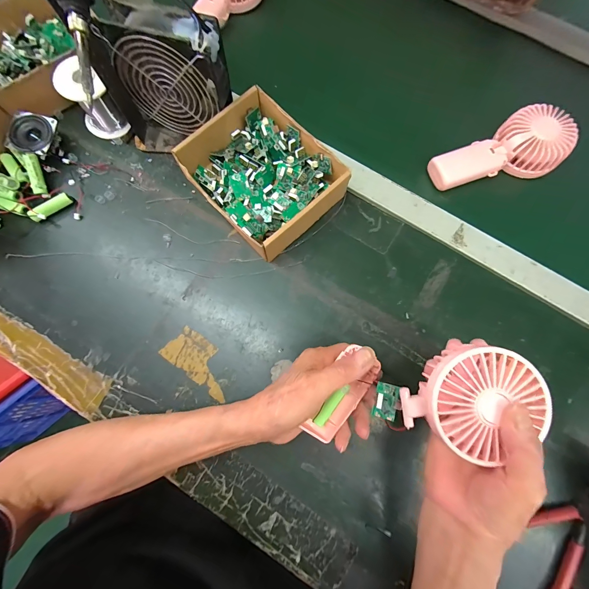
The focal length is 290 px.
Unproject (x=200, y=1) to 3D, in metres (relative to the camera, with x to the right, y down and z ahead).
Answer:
(-0.136, -0.425, 0.416)

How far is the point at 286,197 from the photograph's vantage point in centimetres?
34.8

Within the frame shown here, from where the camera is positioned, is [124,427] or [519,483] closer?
[519,483]

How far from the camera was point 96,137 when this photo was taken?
0.39 meters

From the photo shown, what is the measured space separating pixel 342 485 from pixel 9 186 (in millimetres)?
519

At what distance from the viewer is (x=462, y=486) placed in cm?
22.8

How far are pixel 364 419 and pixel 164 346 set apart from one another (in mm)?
234

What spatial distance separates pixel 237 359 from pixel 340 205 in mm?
233

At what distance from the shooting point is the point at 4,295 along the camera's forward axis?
0.34m

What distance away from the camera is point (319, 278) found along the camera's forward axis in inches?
13.96

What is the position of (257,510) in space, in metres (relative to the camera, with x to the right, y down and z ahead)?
(-0.039, 0.226, 0.300)

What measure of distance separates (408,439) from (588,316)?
260mm

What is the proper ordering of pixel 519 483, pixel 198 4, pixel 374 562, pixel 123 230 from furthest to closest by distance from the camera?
pixel 198 4, pixel 123 230, pixel 374 562, pixel 519 483

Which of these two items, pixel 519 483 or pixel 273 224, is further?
pixel 273 224

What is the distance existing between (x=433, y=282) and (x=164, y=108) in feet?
1.29

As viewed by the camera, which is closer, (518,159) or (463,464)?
(463,464)

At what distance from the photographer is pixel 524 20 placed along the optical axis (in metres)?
0.43

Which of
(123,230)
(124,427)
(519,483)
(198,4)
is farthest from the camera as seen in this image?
(198,4)

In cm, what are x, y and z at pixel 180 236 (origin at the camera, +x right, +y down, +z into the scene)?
(-14.4, -7.4, 36.3)

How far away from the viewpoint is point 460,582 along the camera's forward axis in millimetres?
220

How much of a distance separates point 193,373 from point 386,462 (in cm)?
23.9

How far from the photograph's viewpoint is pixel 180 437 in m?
0.26

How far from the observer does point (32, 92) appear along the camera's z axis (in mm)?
368
